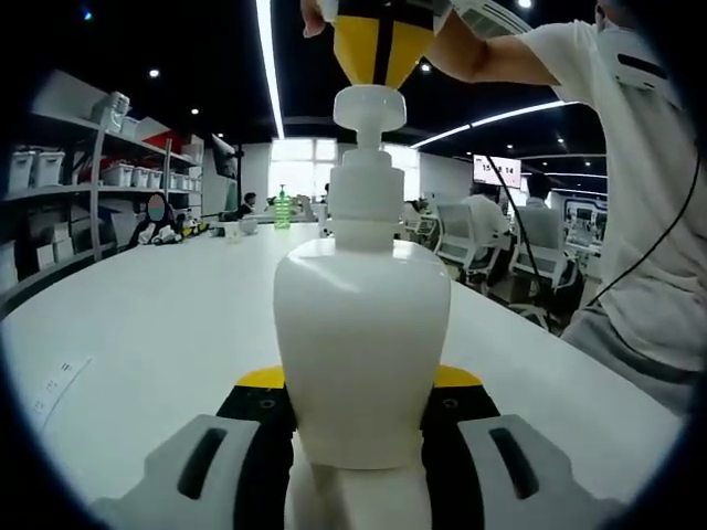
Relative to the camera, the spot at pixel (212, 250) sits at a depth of 69.2cm.
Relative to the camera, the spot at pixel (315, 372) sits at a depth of 7.3cm.
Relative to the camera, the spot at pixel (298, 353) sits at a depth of 7.2cm.
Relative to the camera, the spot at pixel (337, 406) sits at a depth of 7.6cm.
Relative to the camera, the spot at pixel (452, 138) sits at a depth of 499.3cm.
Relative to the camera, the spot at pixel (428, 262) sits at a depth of 7.6cm.
